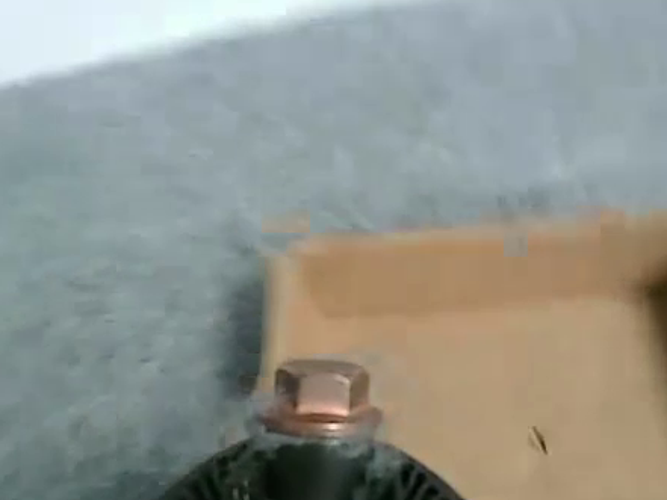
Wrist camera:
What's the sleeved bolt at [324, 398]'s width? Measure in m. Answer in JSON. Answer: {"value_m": 0.017}
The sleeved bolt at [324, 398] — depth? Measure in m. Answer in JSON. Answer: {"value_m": 0.114}
